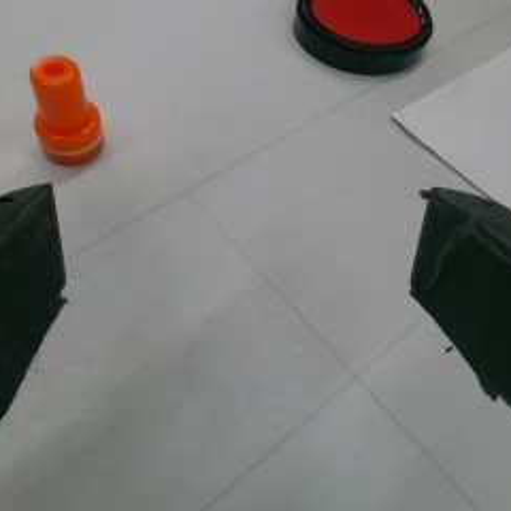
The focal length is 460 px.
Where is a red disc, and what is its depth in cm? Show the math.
Location: (369, 26)
Edges: (320, 22), (420, 22)
Size in the image = 420 - 320 = 100 px
Actual size: about 5.1 cm
Depth = focal length * actual size / size in the image = 460 * 5.1 / 100 = 23.5 cm
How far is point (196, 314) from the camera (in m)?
0.154
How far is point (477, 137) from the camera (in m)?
0.205
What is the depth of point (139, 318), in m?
0.152
